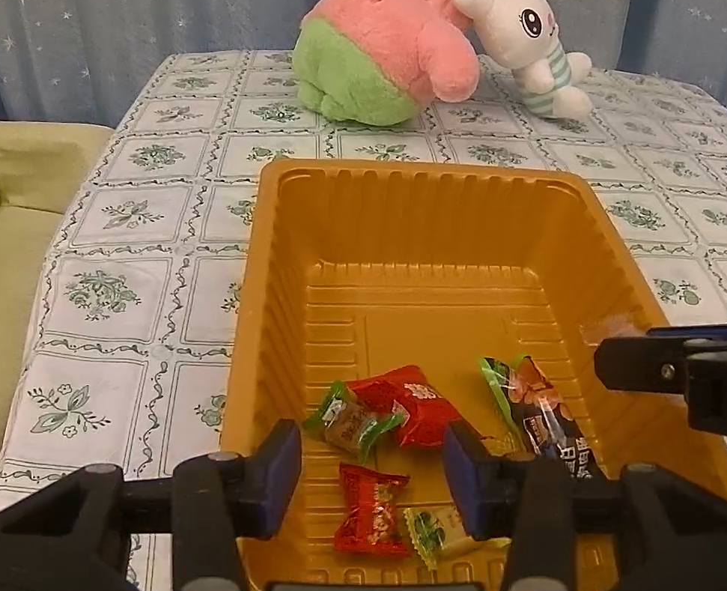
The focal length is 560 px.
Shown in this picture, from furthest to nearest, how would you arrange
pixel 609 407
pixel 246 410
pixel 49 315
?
pixel 49 315 > pixel 609 407 > pixel 246 410

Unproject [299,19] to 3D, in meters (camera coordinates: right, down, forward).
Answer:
(-0.105, -0.444, 0.819)

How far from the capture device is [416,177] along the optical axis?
341mm

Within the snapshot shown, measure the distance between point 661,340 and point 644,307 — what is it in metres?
0.117

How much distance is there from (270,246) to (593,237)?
0.190 metres

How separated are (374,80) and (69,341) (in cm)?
31.7

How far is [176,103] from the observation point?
1.757 feet

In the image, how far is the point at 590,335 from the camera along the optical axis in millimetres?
305

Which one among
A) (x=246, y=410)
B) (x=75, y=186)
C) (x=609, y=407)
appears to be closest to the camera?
(x=246, y=410)

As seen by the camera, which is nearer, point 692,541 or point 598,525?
point 692,541

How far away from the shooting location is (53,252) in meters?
0.354

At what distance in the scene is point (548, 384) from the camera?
0.278m

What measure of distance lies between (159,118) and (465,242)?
336 millimetres

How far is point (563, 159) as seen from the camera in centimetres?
48.7

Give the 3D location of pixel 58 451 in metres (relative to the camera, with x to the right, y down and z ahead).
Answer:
(-0.159, 0.081, 0.252)

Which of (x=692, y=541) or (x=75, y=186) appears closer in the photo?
(x=692, y=541)

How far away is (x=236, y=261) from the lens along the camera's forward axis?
363mm

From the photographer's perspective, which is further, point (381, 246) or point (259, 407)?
point (381, 246)

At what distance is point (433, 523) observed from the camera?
0.229 meters

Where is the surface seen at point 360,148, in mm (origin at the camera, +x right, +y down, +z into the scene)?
(-3, -128, 477)

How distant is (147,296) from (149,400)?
3.17 inches

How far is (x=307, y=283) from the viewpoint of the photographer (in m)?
0.352

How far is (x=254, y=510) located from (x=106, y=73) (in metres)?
1.059
